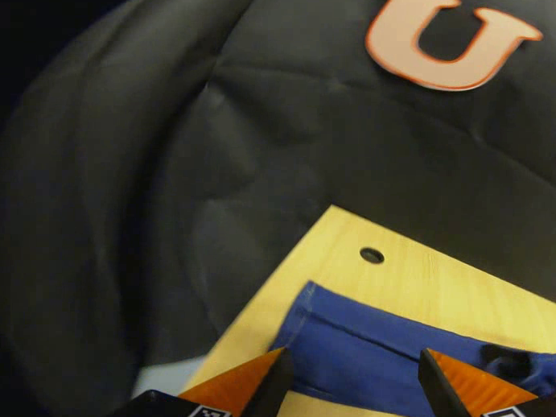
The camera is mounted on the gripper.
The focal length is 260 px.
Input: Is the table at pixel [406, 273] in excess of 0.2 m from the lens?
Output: yes
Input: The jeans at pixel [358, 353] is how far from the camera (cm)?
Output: 27.1 cm or so.
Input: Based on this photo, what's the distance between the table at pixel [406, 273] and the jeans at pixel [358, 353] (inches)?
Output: approx 10.4 in
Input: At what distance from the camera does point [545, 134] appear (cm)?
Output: About 27.8 cm from the camera.
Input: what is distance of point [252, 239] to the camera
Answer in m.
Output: The camera is 0.715 m from point [252, 239].
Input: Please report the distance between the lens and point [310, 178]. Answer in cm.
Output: 61.0 cm.
